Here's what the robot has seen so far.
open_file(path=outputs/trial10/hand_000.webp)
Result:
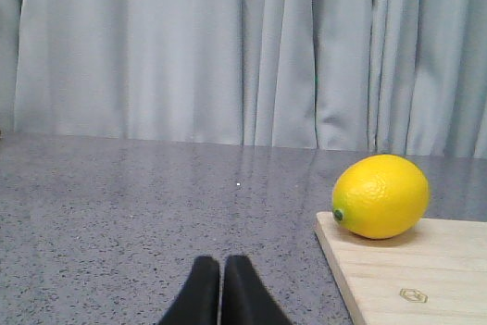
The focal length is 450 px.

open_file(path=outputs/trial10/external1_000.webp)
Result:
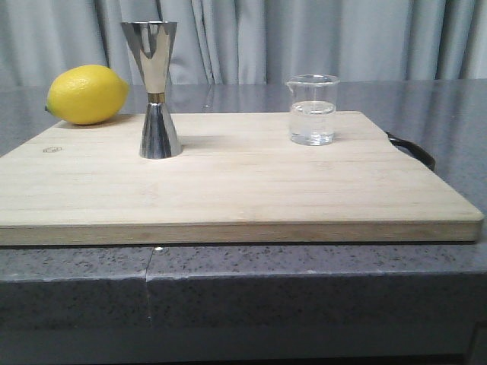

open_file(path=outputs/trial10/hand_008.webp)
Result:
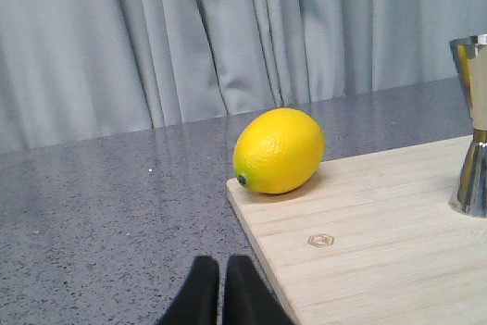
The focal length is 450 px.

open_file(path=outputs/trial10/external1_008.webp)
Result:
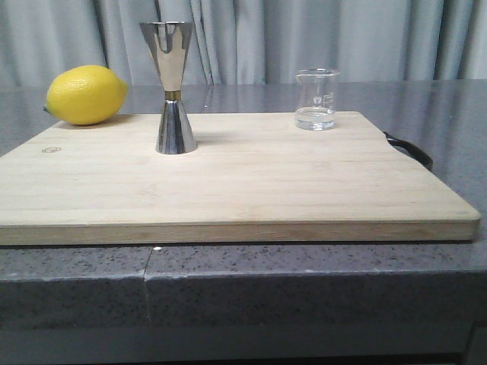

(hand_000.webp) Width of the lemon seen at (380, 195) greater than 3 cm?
Yes.
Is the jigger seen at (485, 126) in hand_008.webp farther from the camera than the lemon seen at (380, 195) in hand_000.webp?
No.
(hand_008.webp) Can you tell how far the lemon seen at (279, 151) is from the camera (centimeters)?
34.8 cm.
